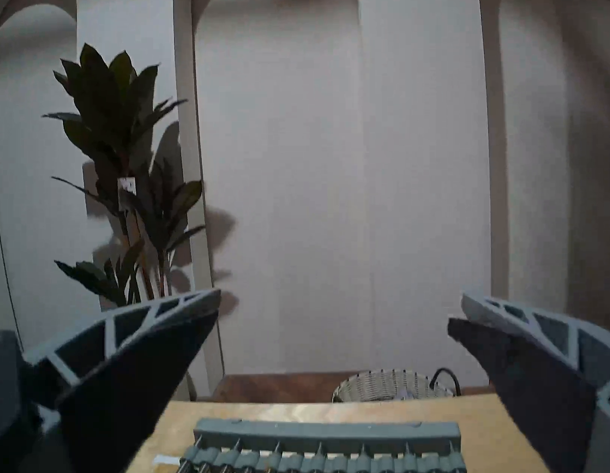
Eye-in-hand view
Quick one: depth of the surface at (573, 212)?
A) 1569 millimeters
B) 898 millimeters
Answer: A)
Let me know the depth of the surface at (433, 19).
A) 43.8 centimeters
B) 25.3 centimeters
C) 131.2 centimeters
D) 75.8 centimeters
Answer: C)
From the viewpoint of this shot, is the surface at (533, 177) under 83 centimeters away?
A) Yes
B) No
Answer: B)
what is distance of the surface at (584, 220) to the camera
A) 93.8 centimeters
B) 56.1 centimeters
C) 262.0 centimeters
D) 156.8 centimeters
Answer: D)
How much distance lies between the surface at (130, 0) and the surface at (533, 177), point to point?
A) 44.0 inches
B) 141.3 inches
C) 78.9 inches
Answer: C)
